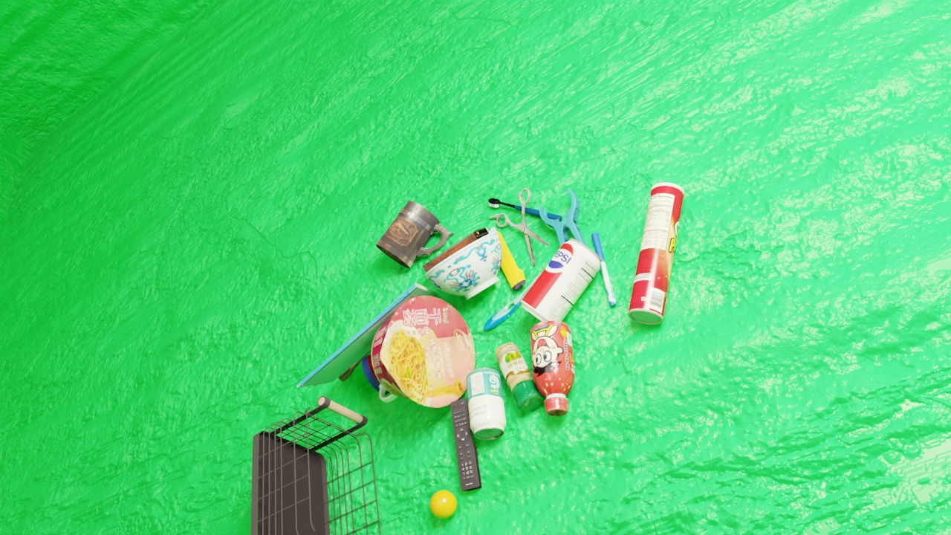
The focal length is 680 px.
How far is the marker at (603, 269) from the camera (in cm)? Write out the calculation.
Edge pixels: (594, 232), (613, 306)
Physical size across the view: about 12.1 cm
Size in the image = sqrt((613 - 594)^2 + (306 - 232)^2) = 76 px
Depth = focal length * physical size / size in the image = 680 * 12.1 / 76 = 108.3 cm
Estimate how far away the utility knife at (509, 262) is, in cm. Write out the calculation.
Edge pixels: (497, 232), (525, 284)
Physical size across the view: about 10.3 cm
Size in the image = sqrt((525 - 497)^2 + (284 - 232)^2) = 59 px
Depth = focal length * physical size / size in the image = 680 * 10.3 / 59 = 118.7 cm
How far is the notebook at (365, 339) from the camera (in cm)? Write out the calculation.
Edge pixels: (313, 385), (427, 287)
Physical size across the view: about 25.7 cm
Size in the image = sqrt((427 - 313)^2 + (385 - 287)^2) = 150 px
Depth = focal length * physical size / size in the image = 680 * 25.7 / 150 = 116.5 cm
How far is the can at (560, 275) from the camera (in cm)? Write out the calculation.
Edge pixels: (587, 247), (536, 317)
Physical size across the view: about 13.6 cm
Size in the image = sqrt((587 - 536)^2 + (317 - 247)^2) = 87 px
Depth = focal length * physical size / size in the image = 680 * 13.6 / 87 = 106.3 cm
